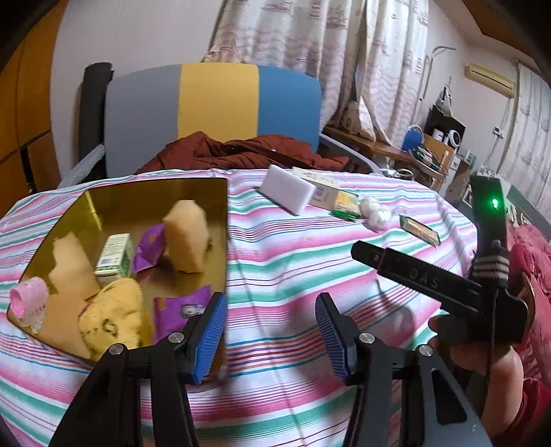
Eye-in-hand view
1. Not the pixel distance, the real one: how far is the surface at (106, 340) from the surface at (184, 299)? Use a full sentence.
The straight-line distance between the surface at (106, 340) and the surface at (184, 299) is 3.0 inches.
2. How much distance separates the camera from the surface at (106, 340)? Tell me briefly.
The surface at (106, 340) sits 4.2 inches from the camera.
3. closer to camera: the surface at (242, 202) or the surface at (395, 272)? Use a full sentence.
When the surface at (242, 202) and the surface at (395, 272) are compared by distance to the camera, the closer is the surface at (395, 272).
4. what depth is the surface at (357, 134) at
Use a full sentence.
The surface at (357, 134) lies at roughly 47.2 inches from the camera.
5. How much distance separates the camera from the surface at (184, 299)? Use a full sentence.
From where the picture was taken, the surface at (184, 299) is about 6.4 inches away.
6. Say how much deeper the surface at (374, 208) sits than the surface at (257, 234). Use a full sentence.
Relative to the camera, the surface at (374, 208) is deeper than the surface at (257, 234) by 2.3 inches.
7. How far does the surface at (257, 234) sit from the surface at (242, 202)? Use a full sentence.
The distance from the surface at (242, 202) to the surface at (257, 234) is 3.7 inches.
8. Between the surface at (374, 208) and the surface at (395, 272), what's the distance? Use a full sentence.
Between the surface at (374, 208) and the surface at (395, 272), the distance is 11.4 inches.
